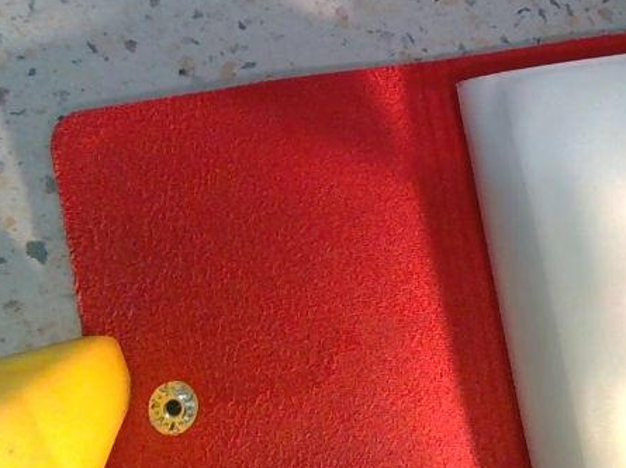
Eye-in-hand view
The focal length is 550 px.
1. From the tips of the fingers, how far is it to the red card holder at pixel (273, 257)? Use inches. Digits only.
1.2
